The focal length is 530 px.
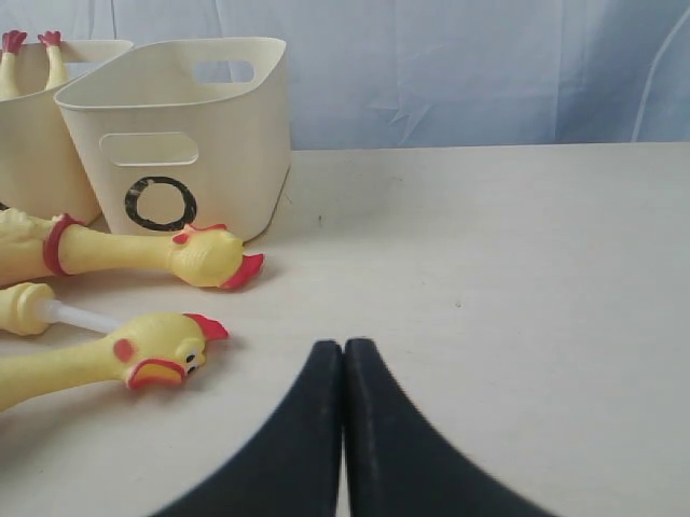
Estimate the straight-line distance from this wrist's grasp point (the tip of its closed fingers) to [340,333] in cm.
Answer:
28.0

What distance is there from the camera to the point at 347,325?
15.87 inches

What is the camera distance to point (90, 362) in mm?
329

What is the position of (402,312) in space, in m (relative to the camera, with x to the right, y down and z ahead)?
(0.046, 0.059, 0.412)

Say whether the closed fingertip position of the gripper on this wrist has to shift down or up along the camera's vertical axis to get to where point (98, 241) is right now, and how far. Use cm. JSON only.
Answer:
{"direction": "up", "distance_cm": 2.8}

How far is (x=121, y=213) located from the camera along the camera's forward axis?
0.484 meters

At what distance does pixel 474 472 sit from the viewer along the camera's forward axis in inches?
2.68

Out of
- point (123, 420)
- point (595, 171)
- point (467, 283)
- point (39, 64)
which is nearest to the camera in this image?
point (123, 420)

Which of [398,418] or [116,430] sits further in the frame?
[116,430]

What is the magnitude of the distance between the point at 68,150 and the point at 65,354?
0.821ft

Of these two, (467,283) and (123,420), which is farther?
(467,283)

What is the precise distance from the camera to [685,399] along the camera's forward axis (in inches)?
12.94

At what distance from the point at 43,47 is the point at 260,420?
0.573 m

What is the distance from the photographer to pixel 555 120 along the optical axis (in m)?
0.771

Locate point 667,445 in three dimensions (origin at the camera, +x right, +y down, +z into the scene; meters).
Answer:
(0.183, 0.118, 0.302)

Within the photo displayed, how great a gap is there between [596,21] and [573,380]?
0.544 meters

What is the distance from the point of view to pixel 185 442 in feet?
1.066

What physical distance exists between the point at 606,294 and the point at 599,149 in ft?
0.983

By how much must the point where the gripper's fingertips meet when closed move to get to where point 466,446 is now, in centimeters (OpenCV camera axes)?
(7.2, 9.0, 19.0)

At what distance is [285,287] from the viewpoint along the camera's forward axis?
1.475ft

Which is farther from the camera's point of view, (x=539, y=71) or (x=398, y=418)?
(x=539, y=71)

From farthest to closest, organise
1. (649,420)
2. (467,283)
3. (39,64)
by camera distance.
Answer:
(39,64), (467,283), (649,420)

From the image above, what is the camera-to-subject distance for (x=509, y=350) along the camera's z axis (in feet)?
1.221

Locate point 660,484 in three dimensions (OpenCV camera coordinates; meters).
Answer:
(0.168, 0.131, 0.283)

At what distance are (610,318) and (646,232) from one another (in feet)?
0.455

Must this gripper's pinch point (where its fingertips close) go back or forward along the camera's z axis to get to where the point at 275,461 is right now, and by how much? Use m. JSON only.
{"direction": "back", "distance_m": 0.049}

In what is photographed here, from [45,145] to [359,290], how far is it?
1.029ft
